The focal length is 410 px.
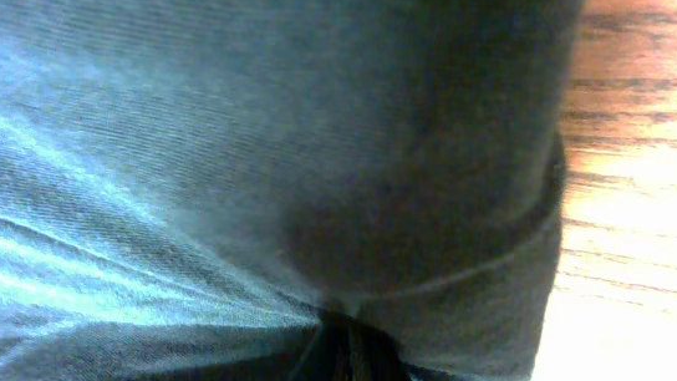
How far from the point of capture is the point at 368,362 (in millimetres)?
68

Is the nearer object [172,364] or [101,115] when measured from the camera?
[101,115]

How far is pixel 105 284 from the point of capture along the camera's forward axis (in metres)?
0.10

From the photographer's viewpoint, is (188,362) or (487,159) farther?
(188,362)

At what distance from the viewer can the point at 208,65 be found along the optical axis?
61mm

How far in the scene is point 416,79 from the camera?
0.06 metres

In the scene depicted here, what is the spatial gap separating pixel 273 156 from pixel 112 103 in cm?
2.9

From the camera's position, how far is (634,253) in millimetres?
66

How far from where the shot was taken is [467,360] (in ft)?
0.27

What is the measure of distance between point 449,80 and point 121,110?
0.179 ft

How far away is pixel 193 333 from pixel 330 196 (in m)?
0.06

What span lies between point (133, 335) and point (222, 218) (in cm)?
5.3

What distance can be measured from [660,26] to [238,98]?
5.7 centimetres

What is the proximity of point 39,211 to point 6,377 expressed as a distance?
0.247 ft

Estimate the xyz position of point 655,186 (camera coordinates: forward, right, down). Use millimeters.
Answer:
(59, 48, -1)

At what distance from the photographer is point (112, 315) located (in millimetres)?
105

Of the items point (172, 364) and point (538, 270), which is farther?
point (172, 364)

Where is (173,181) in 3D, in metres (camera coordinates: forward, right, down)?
(0.076, -0.030, -0.002)

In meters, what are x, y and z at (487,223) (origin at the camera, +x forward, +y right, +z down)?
(0.065, 0.024, 0.005)

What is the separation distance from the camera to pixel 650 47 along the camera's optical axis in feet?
0.16

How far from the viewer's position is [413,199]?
0.07 meters
